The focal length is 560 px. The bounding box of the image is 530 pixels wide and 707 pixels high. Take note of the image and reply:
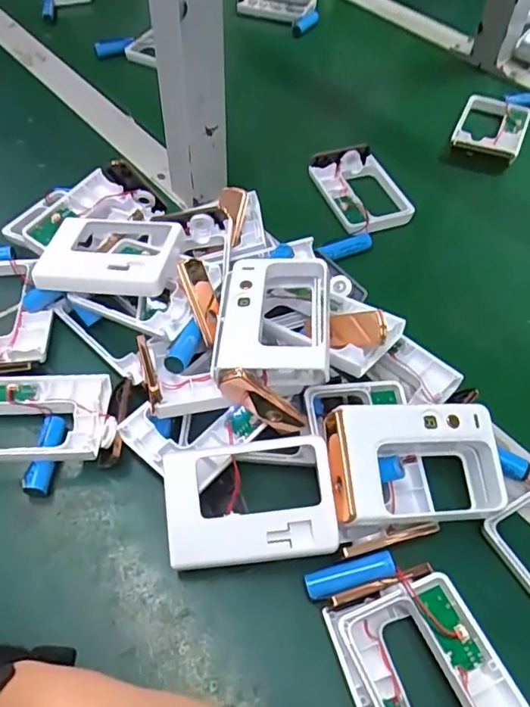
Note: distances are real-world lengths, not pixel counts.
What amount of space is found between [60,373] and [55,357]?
0.023 meters

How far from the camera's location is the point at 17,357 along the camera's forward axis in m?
0.397

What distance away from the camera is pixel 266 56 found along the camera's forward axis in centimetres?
100.2

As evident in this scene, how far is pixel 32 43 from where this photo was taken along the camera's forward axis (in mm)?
695

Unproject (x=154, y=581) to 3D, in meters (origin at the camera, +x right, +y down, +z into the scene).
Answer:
(-0.063, 0.130, 0.319)

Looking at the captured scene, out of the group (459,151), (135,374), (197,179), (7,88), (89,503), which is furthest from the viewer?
(7,88)

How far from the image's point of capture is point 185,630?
1.014ft

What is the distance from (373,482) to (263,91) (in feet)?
3.131

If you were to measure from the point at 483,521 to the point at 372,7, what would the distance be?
0.841 m

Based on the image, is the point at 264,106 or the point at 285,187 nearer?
the point at 264,106

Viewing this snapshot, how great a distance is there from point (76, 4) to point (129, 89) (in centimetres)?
14.9

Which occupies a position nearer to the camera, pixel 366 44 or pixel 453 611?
pixel 453 611

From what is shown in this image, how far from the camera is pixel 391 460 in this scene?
32.7 cm

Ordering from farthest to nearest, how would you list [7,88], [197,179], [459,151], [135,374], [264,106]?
1. [264,106]
2. [7,88]
3. [459,151]
4. [197,179]
5. [135,374]

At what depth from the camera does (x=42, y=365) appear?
39.6cm

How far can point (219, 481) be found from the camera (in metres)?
0.346

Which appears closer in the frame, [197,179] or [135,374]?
[135,374]

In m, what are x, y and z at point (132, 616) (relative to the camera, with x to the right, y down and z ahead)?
(-0.074, 0.146, 0.311)

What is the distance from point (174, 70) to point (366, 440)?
0.959 ft

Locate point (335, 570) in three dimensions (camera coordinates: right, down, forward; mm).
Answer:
(39, 120, 312)

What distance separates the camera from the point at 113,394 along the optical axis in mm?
380

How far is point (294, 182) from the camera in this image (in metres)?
1.240

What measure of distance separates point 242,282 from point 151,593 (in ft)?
0.635
